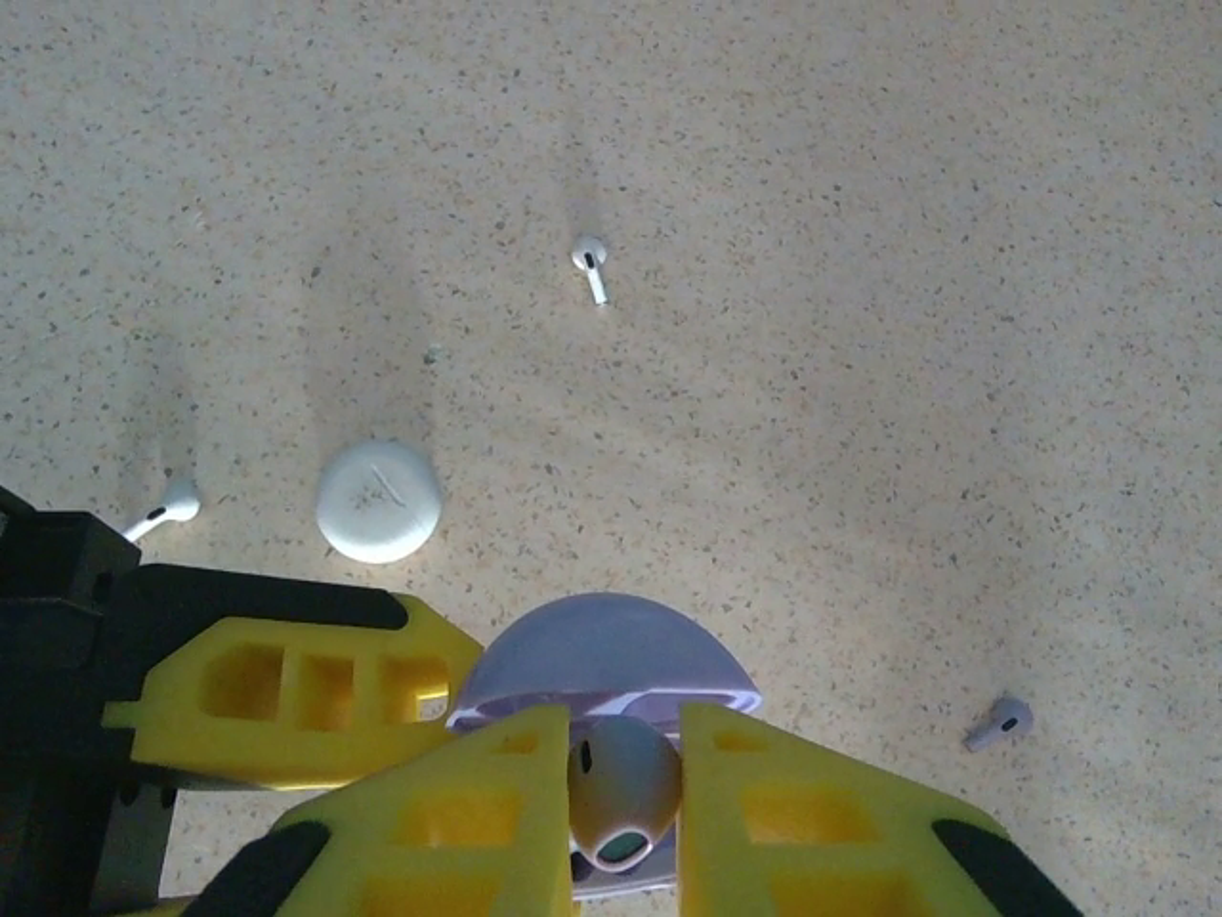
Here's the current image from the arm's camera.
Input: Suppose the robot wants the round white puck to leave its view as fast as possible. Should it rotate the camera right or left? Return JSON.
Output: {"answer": "right"}
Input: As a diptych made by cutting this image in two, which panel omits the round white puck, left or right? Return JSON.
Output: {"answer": "right"}
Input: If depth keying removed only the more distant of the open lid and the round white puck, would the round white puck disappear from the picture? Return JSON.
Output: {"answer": "yes"}
